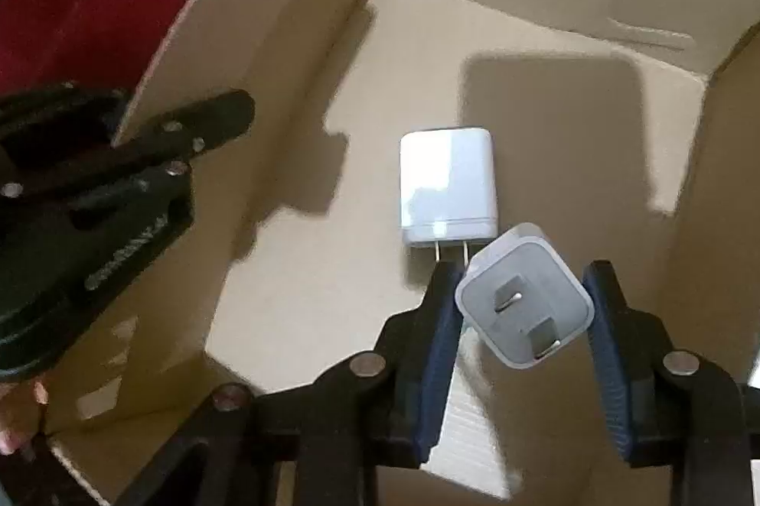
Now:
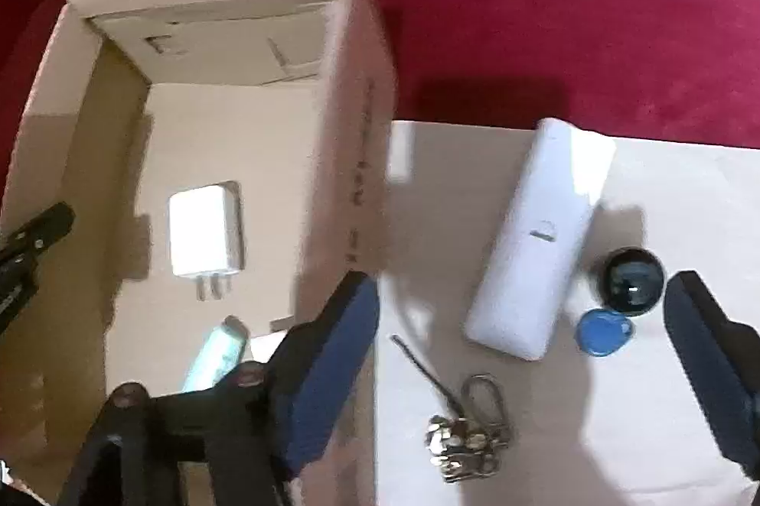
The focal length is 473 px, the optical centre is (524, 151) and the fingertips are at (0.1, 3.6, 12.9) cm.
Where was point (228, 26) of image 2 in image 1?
out of view
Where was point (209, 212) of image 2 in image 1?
[467, 162]
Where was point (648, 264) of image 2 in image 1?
out of view
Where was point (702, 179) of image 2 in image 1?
out of view
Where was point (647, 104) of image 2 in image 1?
out of view
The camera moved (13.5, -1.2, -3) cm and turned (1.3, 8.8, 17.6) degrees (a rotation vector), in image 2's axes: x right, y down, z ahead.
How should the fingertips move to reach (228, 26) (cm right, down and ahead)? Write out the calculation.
Match in image 1: out of view, so can't triangulate
Depth by eye ≈ 22.4 cm
Right of the camera ≈ -16.9 cm
Down from the camera ≈ -7.2 cm
Offset = (right, down, depth) − fingertips = (-16.9, -7.2, 22.4) − (0.1, 3.6, 12.9) = (-17.0, -10.8, 9.5) cm
Is that point where the fingertips would close? no
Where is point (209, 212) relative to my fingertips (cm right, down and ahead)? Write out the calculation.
Match in image 1: (467, 162)
Lens distortion: too large to triangulate
Depth by eye ≈ 22.9 cm
Right of the camera ≈ -18.4 cm
Down from the camera ≈ 3.6 cm
Offset = (right, down, depth) − fingertips = (-18.4, 3.6, 22.9) − (0.1, 3.6, 12.9) = (-18.5, 0.0, 10.0) cm
Is that point where the fingertips would close? no
